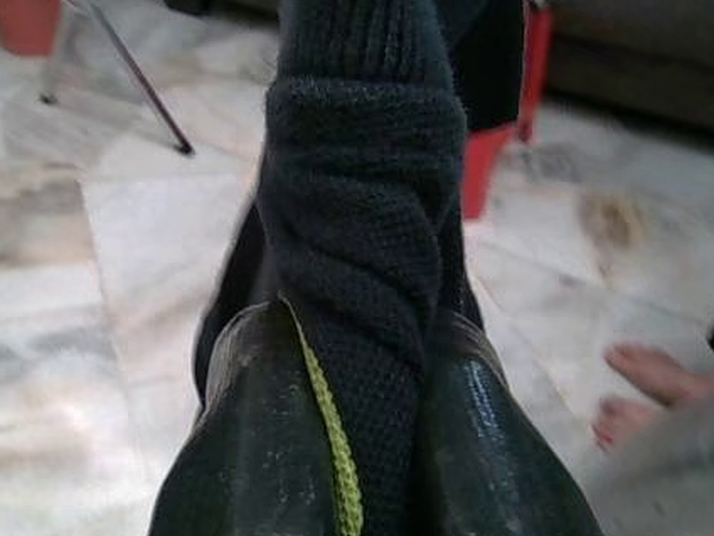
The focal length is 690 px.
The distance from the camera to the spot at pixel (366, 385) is 6.6 cm.
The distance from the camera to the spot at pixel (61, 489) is 94.0 cm.
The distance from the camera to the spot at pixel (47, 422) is 100.9 cm.
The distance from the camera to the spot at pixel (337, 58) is 7.4 cm.
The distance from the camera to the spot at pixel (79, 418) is 101.6 cm.
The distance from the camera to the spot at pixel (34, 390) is 104.3 cm.
